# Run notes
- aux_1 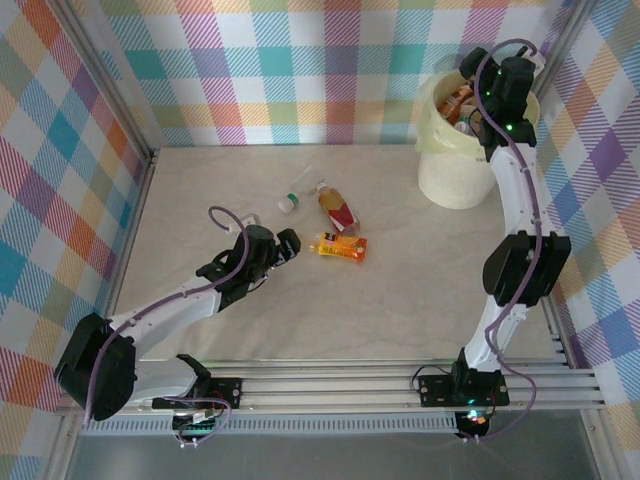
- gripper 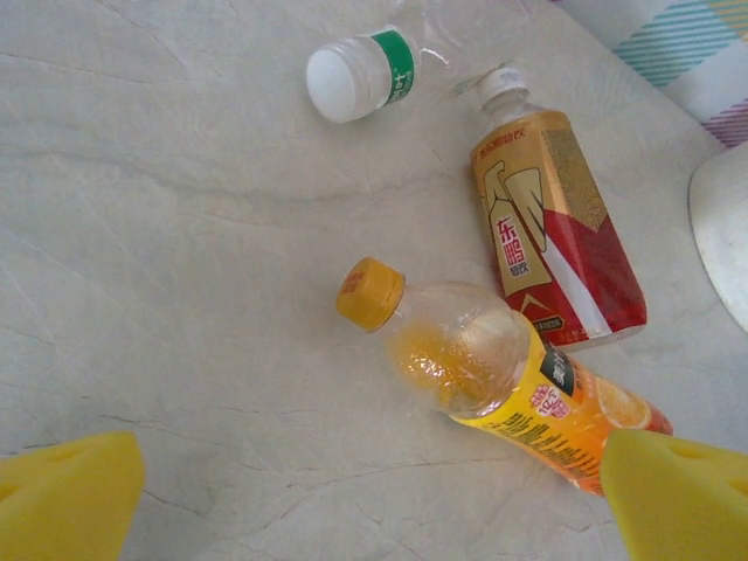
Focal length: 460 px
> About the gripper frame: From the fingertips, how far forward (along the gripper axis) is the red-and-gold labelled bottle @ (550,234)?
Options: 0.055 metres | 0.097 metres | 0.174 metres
0.174 metres
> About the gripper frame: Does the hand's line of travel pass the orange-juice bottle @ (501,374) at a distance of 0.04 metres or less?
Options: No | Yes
No
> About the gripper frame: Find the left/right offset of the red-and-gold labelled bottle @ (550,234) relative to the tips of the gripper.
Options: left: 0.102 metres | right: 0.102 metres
right: 0.102 metres
